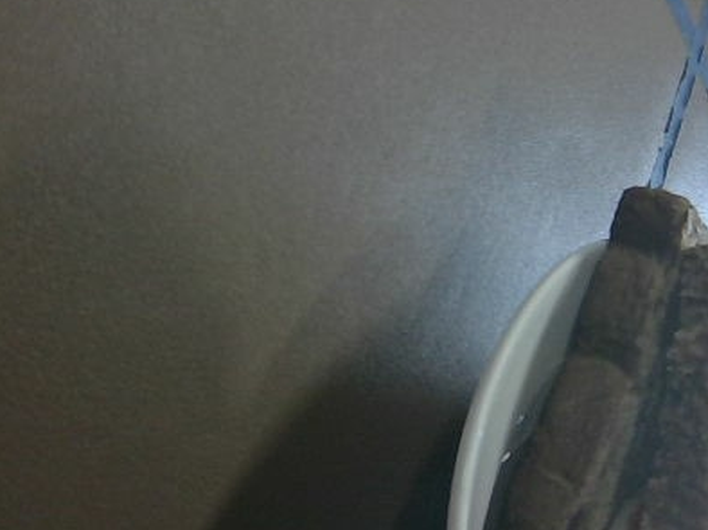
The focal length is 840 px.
distance from camera to the spot at (96,455)?
A) 134 millimetres
B) 511 millimetres
C) 262 millimetres
A)
Can you tell if the spot at (61,90) is more than 200 millimetres away from the camera?
A) Yes
B) No
B)
I need to know which is nearer the camera, the spot at (644,155) or the spot at (169,232).
A) the spot at (169,232)
B) the spot at (644,155)
A)
What is the depth value of the spot at (525,451)?
A) 165 millimetres
B) 342 millimetres
C) 711 millimetres
D) 1477 millimetres
A)
What's the straight distance from the spot at (644,155) over to the spot at (525,451)?
A) 141 millimetres
B) 68 millimetres
C) 16 millimetres
D) 33 millimetres
A)
Which object lies further away from the lens, the spot at (248,354) or the spot at (387,464)?
A) the spot at (387,464)
B) the spot at (248,354)
A)
Please estimate how far the spot at (61,90) lies from the spot at (169,232). (Unit: millimetres)
29 millimetres
If I drew a straight line from the spot at (96,455) to the spot at (387,464), how long would it be?
A) 30 millimetres
B) 71 millimetres
C) 109 millimetres
D) 46 millimetres
B)
